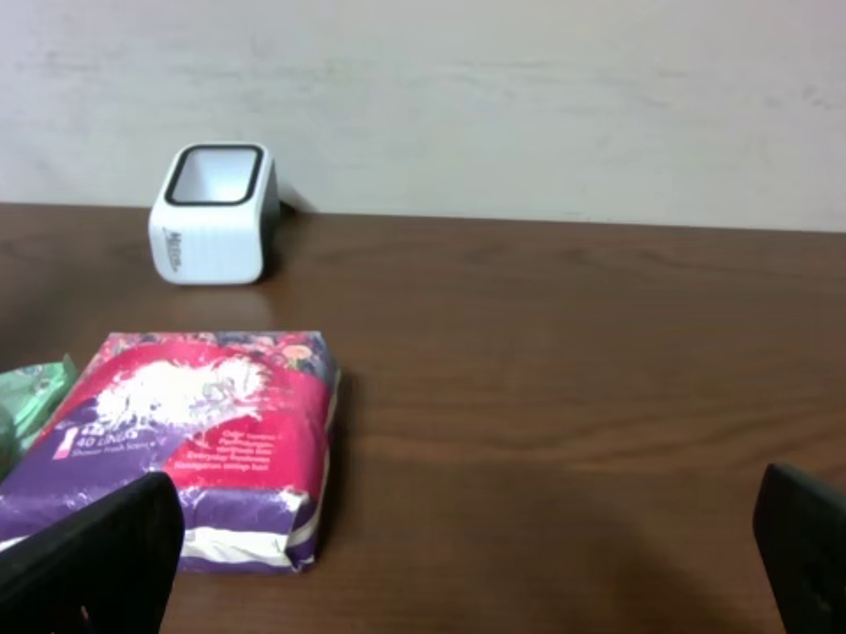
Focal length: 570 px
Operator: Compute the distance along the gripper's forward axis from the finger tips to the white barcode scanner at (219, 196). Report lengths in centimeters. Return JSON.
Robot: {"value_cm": 39.6}
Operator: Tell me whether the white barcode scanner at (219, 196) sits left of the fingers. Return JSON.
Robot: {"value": true}
